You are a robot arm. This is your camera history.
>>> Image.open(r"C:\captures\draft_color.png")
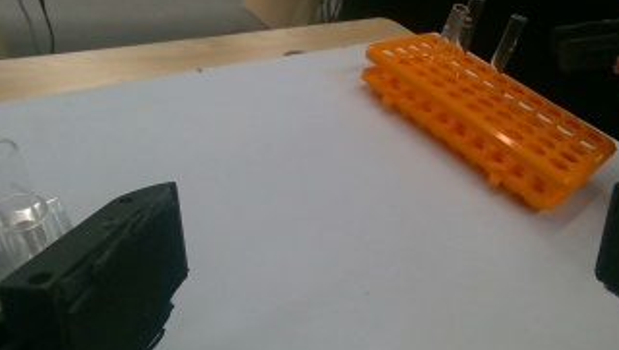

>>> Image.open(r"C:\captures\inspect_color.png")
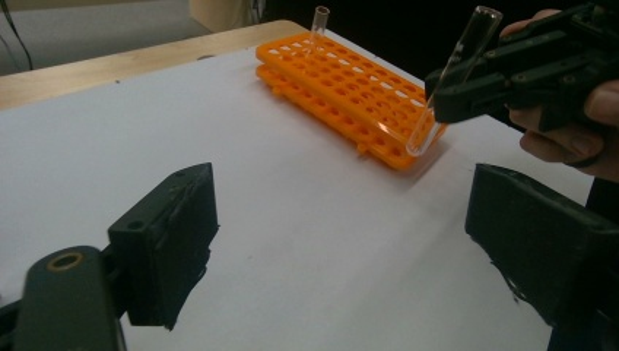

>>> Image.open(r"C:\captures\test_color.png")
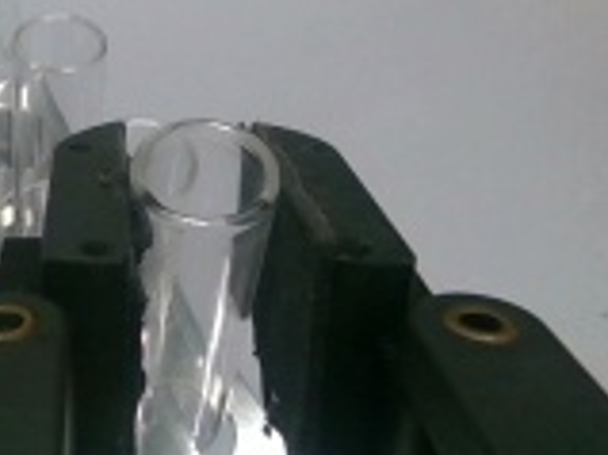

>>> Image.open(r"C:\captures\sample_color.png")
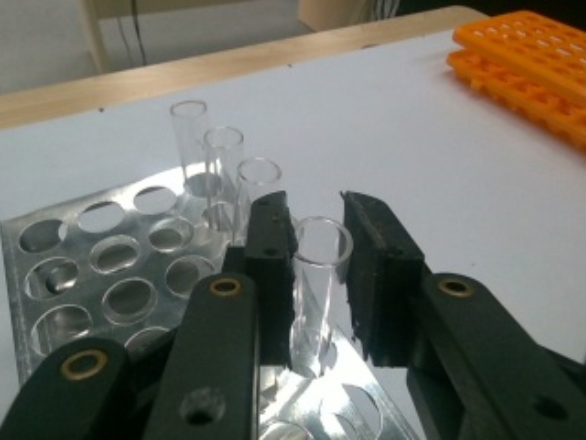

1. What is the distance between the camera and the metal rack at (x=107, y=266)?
150 millimeters
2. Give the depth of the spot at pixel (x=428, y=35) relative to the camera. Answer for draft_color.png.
495 millimeters
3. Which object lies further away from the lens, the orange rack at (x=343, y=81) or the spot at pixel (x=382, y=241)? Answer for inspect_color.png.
The orange rack at (x=343, y=81)
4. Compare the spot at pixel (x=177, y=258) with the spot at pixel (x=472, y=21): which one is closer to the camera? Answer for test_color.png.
The spot at pixel (x=177, y=258)
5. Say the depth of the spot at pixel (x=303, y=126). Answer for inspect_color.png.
386 millimeters
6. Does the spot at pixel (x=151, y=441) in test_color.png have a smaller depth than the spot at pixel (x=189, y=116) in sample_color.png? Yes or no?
Yes
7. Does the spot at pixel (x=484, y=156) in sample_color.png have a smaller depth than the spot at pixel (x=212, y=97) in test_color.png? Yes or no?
No
